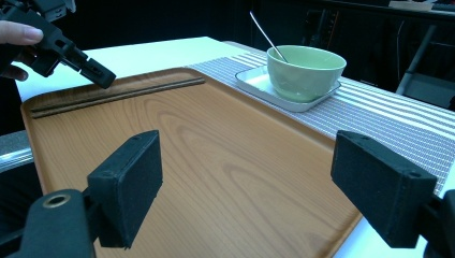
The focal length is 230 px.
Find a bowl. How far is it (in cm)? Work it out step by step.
Position in the image: (304, 77)
Endpoints: (267, 70), (337, 78)
Apparent size = √((337 − 267)² + (78 − 70)²) = 70 px
True size ≈ 10.3 cm
Distance from the camera = focal length × true size ÷ apparent size = 230 × 10.3 ÷ 70 = 33.8 cm
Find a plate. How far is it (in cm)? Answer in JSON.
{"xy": [257, 73], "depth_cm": 46.0}
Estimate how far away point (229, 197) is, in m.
0.203
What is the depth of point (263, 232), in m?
0.176
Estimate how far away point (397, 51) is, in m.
1.595
